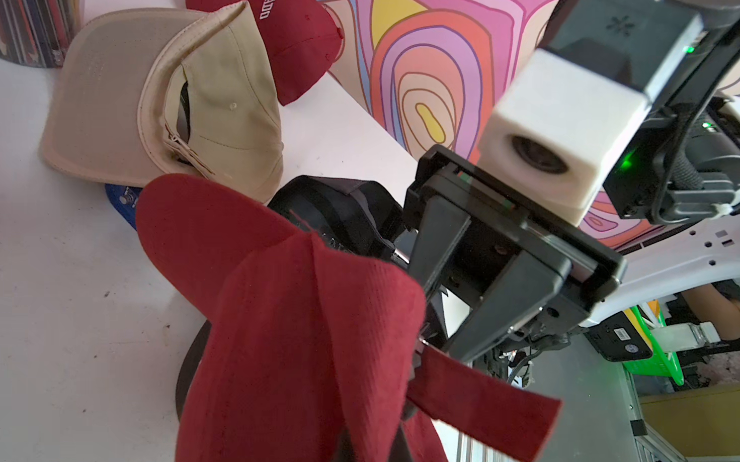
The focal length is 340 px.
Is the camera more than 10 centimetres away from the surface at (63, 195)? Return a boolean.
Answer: True
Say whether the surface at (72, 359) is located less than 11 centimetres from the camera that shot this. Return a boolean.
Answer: False
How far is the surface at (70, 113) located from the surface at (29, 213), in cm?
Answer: They're about 9.3 centimetres apart.
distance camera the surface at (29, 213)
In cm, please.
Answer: That's 26.7 centimetres.
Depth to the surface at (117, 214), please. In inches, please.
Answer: Approximately 12.0 inches.
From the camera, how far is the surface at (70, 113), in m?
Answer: The camera is 0.301 metres from the surface at (70, 113).
